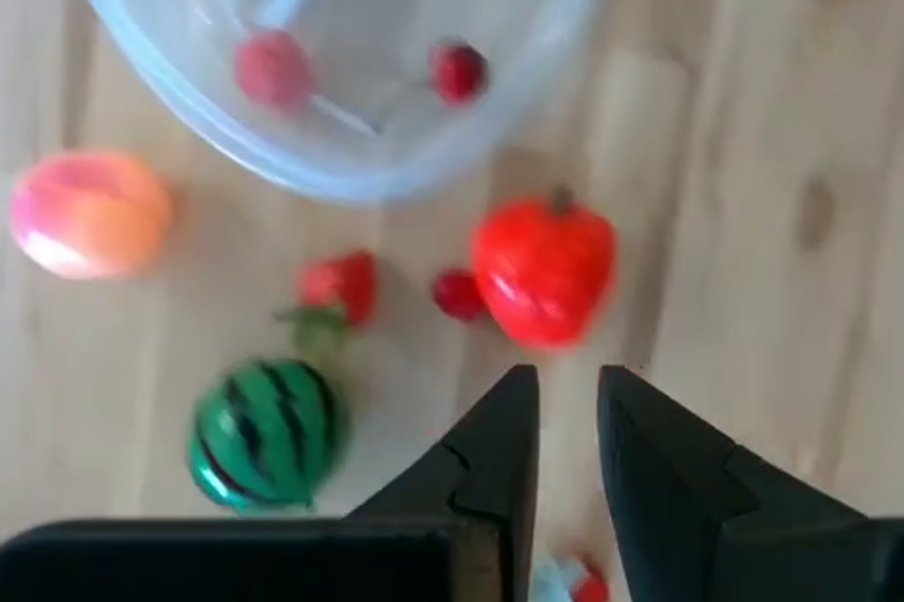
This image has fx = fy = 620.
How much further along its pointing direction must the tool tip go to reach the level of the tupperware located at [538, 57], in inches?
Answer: Roughly 7.6 in.
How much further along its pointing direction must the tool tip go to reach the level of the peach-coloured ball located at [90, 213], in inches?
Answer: Roughly 5.0 in.
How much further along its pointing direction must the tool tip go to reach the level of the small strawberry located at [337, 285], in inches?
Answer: Roughly 5.3 in.
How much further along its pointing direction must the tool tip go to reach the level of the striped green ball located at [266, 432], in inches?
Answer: Roughly 3.7 in.
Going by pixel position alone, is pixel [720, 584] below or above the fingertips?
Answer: In the image, pixel [720, 584] is below the fingertips.
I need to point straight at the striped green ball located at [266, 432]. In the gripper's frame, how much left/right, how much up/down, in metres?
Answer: It's 0.104 m to the left and 0.069 m down.
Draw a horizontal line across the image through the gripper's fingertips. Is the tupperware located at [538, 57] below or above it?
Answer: In the image, the tupperware located at [538, 57] is above the gripper's fingertips.
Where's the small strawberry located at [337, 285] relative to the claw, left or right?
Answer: Hmm, left.
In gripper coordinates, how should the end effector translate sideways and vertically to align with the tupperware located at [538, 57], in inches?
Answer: In the gripper's frame, pointing the fingers straight at the tupperware located at [538, 57] calls for a shift of 0.2 in to the left and 2.3 in up.
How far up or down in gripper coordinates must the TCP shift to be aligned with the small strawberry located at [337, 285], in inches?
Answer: The TCP, moving up or down in the gripper's own frame to center on the small strawberry located at [337, 285], needs to go 1.1 in down.
